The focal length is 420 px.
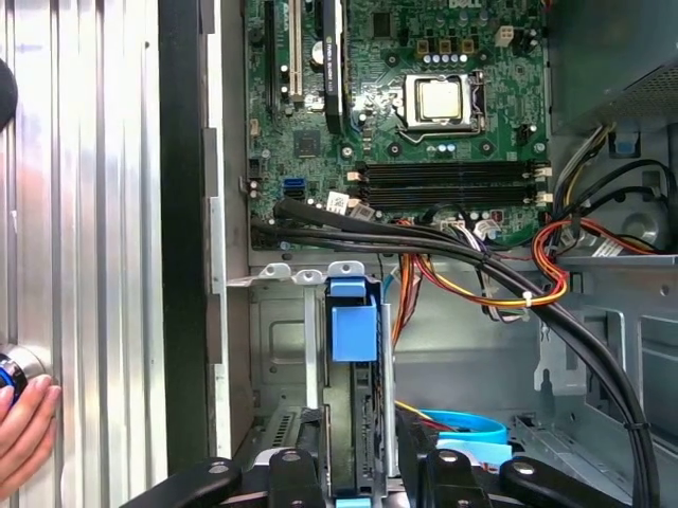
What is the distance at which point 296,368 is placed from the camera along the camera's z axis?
35.4 cm

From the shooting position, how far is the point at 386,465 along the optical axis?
211mm

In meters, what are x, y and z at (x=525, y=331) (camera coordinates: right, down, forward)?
(0.160, 0.062, 0.357)

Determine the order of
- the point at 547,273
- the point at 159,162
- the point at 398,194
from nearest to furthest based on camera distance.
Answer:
1. the point at 159,162
2. the point at 547,273
3. the point at 398,194

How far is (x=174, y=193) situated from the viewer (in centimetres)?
18.5

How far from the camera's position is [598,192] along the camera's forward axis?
350 millimetres

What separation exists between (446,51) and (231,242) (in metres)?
0.232

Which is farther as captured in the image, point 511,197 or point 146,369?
point 146,369

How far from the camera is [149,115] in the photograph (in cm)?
36.1

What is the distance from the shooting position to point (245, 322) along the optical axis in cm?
33.8

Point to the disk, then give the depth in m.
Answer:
(354, 419), 0.205 m

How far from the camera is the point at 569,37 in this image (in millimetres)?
318

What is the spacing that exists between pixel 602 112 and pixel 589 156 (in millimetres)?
35

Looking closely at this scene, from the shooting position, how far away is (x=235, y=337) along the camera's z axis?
306mm

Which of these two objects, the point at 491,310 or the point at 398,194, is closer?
the point at 491,310

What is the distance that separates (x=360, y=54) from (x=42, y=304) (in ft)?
1.136

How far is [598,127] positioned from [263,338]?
1.060 feet

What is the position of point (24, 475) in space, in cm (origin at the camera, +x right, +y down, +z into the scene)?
(-25.6, 17.7, 33.8)
